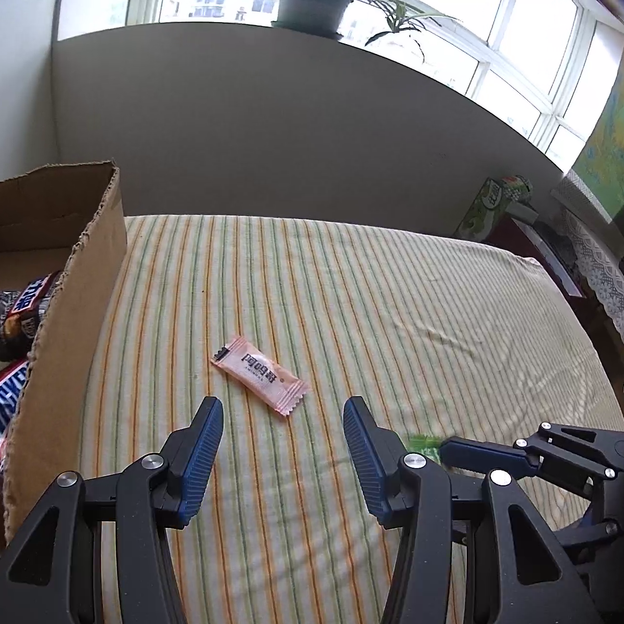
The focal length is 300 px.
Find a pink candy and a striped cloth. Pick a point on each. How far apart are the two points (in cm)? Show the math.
Pink candy: pixel (259, 374), depth ≈ 15.0 cm
Striped cloth: pixel (387, 304), depth ≈ 20.3 cm
Difference across the image ≈ 9.4 cm
Depth difference = 20.3 − 15.0 = 5.3 cm
Distance = √(difference across the image² + depth difference²) = √(9.4² + 5.3²) = 10.8 cm
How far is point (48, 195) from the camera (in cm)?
14.2
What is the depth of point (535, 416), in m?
0.17
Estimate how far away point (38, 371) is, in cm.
6.9
